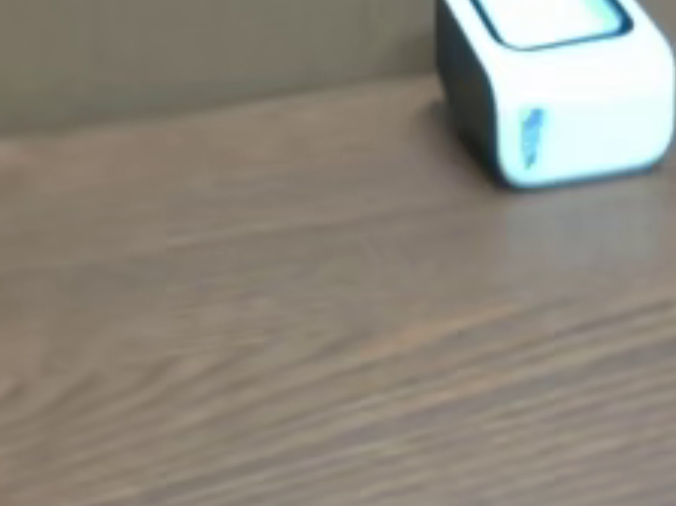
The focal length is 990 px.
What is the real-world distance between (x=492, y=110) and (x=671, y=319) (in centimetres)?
13.8

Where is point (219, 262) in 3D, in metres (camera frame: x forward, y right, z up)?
(0.464, -0.057, -0.004)

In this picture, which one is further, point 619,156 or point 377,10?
point 377,10

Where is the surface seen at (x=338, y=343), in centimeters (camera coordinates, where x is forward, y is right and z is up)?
(40.9, -0.1, -3.7)

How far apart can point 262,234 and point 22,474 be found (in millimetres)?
182

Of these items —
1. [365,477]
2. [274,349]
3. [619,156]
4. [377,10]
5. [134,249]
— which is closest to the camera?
[365,477]

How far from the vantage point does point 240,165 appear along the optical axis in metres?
0.552

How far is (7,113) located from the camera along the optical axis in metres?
0.608

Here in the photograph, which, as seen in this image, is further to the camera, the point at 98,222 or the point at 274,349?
the point at 98,222

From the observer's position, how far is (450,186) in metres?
0.519

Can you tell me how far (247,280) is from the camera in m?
0.451

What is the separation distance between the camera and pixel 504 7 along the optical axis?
0.519 meters

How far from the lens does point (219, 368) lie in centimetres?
39.6

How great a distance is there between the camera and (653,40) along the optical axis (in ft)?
1.656

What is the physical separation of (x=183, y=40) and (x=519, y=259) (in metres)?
0.270

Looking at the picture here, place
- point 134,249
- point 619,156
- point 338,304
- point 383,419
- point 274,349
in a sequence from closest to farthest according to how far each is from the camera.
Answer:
point 383,419 < point 274,349 < point 338,304 < point 134,249 < point 619,156

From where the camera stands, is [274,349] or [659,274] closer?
[274,349]

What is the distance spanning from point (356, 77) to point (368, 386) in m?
0.310

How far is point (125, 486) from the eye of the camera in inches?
13.40

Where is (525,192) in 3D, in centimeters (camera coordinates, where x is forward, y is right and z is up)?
(50.9, 9.0, 3.0)

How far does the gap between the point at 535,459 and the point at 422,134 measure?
25.9 cm

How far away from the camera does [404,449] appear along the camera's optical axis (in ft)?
1.167
